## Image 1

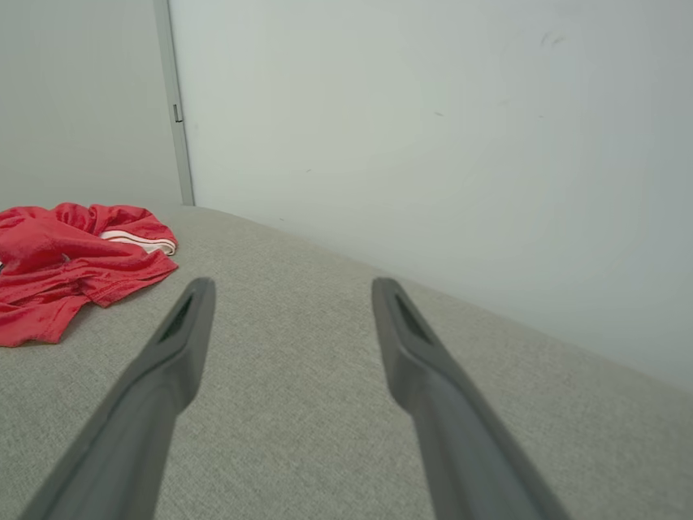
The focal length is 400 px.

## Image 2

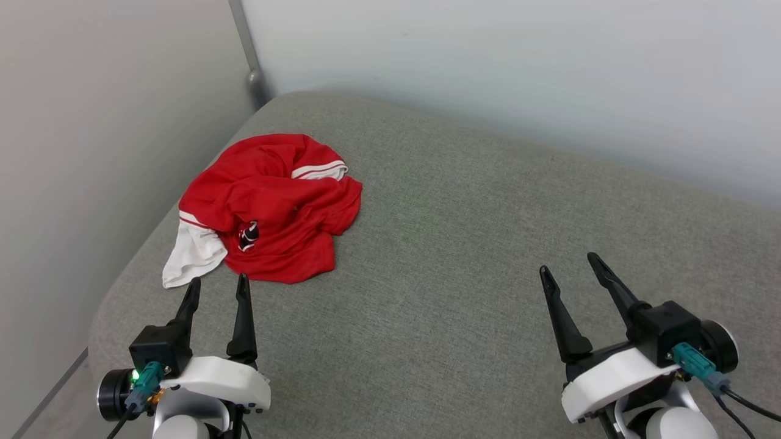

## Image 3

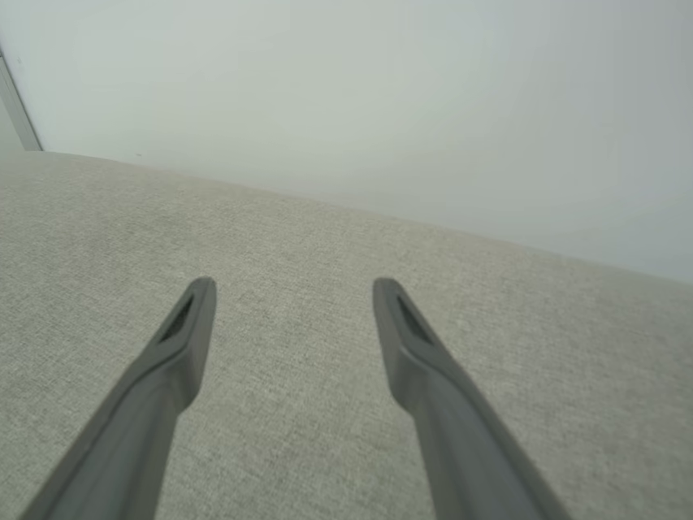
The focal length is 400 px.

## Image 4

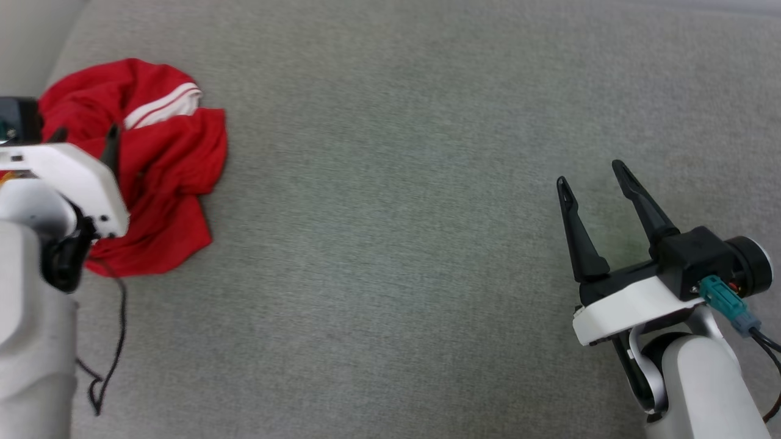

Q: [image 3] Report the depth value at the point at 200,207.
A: approx. 0.331 m
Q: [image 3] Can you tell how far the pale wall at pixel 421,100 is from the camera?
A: approx. 0.428 m
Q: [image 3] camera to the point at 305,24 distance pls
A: approx. 0.427 m
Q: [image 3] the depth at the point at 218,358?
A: approx. 0.190 m
